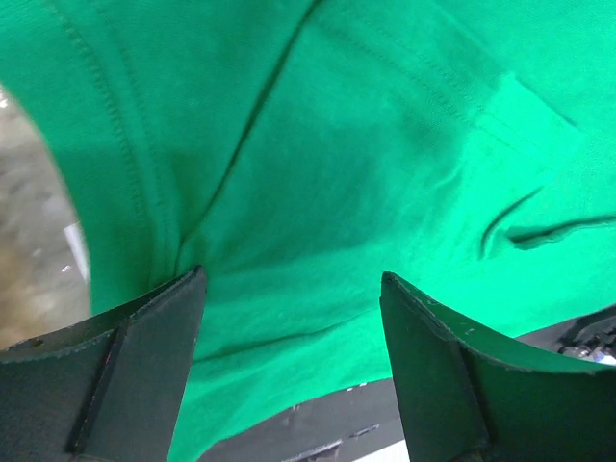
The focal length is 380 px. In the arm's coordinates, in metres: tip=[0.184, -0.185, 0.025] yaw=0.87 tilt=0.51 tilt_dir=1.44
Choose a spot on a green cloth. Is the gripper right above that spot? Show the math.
Green cloth: at (302, 148)
Where the gripper would land: (281, 262)
Offset right in the image ≈ 0.011 m
Offset up in the image ≈ 0.047 m
Image right, in the arm's axes = (cos(yaw), sin(yaw)) = (cos(0.87), sin(0.87)) = (0.645, 0.764)
Image up, in the arm's axes = (-sin(yaw), cos(yaw)) = (-0.764, 0.645)
Move = offset right × image right + offset up × image up = 0.011 × (0.645, 0.764) + 0.047 × (-0.764, 0.645) = (-0.029, 0.039) m
Target = tip + move = (0.184, -0.185) + (-0.029, 0.039) = (0.155, -0.146) m
Distance to move = √((-0.029)² + 0.039²) = 0.049 m
Lined up (within 0.02 m)? 0.049 ≥ 0.02, so no
